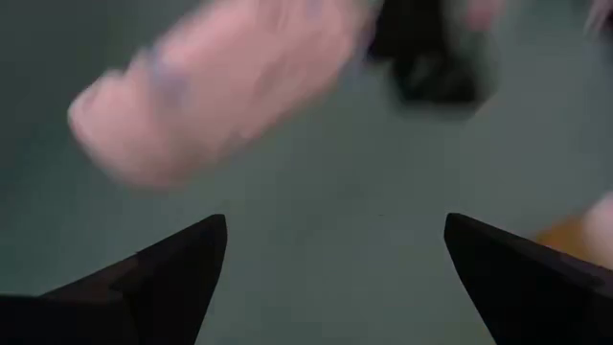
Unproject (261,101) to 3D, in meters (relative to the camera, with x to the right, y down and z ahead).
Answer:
(-0.017, -0.027, 0.111)

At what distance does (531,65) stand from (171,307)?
16.54 inches

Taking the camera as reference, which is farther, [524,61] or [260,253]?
[524,61]

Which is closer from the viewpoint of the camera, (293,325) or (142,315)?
(142,315)

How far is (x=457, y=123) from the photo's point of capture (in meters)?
0.294

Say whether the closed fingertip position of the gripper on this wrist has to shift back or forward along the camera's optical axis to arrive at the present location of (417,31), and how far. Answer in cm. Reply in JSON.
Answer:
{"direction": "forward", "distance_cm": 3.7}

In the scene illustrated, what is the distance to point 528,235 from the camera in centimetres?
24.2

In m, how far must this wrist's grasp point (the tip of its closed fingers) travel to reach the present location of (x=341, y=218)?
0.129

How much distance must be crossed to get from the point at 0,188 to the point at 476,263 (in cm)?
31.1

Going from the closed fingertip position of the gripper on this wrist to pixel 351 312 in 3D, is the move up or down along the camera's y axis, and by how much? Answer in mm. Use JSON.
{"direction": "down", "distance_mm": 72}

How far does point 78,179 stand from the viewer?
0.776 feet

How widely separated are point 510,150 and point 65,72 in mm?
420

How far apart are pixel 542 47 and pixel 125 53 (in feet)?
1.519

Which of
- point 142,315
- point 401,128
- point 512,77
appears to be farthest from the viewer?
point 512,77

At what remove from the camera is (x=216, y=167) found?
9.89 inches

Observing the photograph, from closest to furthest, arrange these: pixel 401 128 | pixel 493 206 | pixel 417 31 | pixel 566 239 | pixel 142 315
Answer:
pixel 142 315
pixel 417 31
pixel 566 239
pixel 493 206
pixel 401 128

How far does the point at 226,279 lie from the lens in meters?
0.209

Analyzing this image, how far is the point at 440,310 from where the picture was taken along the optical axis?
21.0cm

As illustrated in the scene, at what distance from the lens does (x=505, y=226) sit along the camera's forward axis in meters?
0.244

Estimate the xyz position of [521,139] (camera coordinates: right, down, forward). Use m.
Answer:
(0.200, -0.034, 0.290)

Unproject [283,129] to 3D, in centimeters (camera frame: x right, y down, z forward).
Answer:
(-2.2, -4.0, 27.4)

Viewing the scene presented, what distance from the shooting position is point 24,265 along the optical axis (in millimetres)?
203

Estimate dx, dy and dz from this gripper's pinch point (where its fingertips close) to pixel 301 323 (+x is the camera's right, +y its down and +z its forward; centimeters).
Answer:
(-1.5, 7.7, 9.0)

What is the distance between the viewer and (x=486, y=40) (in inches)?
14.17

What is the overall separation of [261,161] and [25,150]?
0.188m

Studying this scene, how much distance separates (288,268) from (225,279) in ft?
0.142

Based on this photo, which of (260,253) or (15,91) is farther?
(15,91)
